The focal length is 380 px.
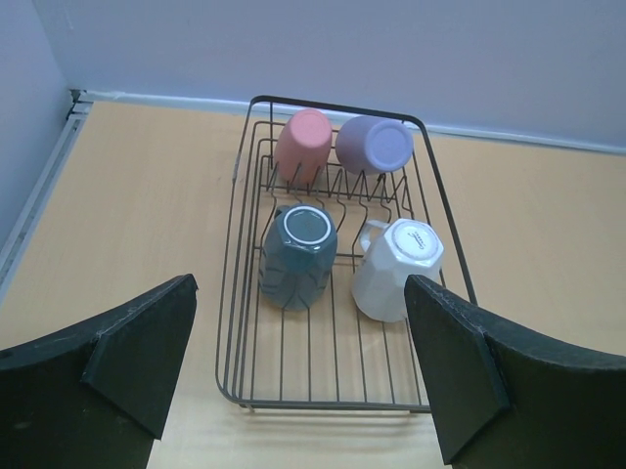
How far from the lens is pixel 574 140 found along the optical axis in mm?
793

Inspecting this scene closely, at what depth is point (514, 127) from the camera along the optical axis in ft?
2.524

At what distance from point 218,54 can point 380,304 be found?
1.563ft

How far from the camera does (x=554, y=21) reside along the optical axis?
0.594 meters

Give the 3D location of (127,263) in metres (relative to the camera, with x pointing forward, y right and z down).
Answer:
(0.466, -0.230, 0.028)

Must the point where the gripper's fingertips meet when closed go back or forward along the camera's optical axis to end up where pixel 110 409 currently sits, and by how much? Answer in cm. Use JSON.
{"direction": "back", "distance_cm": 6.1}

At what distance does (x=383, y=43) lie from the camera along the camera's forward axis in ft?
2.003

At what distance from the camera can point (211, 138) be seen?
61.5 cm

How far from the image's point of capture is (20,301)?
0.419 metres

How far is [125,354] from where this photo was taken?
0.095 meters

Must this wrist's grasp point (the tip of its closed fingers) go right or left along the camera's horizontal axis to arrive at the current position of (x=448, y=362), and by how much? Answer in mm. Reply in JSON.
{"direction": "right", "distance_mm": 42}

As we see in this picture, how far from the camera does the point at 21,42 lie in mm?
510

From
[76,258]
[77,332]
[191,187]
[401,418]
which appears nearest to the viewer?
[77,332]

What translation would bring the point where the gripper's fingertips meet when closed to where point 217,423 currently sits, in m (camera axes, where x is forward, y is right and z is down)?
(0.232, -0.093, 0.168)

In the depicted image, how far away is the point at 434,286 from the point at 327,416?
329 millimetres

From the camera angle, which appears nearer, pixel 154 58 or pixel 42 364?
pixel 42 364

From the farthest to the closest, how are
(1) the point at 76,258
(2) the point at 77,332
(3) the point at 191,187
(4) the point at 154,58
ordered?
(4) the point at 154,58 > (3) the point at 191,187 > (1) the point at 76,258 > (2) the point at 77,332

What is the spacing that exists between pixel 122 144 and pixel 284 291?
36.8 centimetres

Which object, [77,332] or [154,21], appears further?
[154,21]

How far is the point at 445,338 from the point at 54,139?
68.5 cm

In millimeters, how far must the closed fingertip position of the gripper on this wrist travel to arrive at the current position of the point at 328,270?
242

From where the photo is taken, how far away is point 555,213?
0.646 meters

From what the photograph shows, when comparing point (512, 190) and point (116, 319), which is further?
point (512, 190)

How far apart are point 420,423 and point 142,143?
0.543m

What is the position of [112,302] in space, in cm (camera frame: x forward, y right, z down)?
(43.5, -23.2, 7.1)

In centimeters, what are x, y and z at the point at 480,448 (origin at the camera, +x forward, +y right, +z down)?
(8.6, 3.8, 4.8)

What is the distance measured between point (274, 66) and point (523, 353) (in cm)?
65.7
